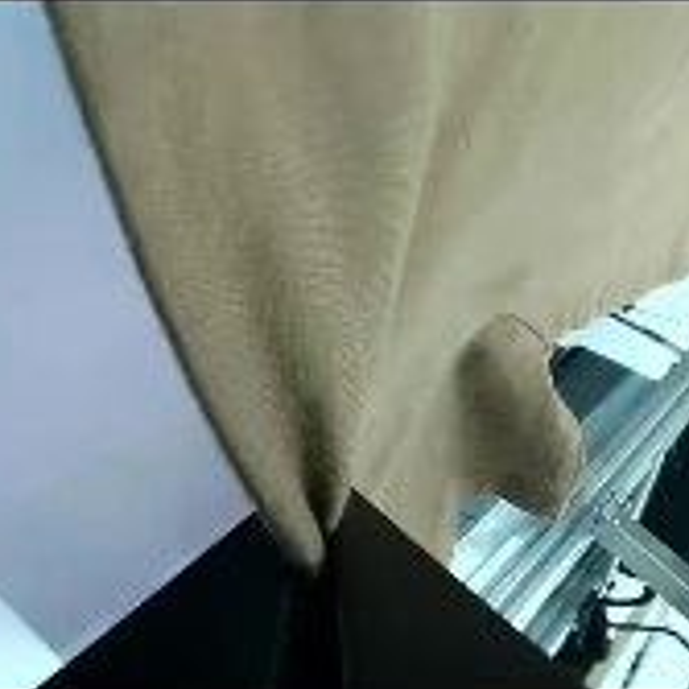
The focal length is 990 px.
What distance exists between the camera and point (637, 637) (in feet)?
2.51

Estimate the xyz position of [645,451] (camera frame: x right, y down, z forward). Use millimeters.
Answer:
(206, 74, 684)

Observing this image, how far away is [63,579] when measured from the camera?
20.1cm

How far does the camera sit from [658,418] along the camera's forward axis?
721mm

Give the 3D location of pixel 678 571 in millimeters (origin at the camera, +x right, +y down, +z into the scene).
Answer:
(195, 133, 582)

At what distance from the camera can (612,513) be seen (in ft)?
2.01

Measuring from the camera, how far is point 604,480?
0.64m

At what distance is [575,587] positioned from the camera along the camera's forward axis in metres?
0.72

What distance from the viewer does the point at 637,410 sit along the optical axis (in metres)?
0.68

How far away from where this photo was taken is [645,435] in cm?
69.9

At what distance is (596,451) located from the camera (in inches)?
25.13

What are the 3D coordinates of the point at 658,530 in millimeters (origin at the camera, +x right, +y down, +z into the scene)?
(236, 140, 751)
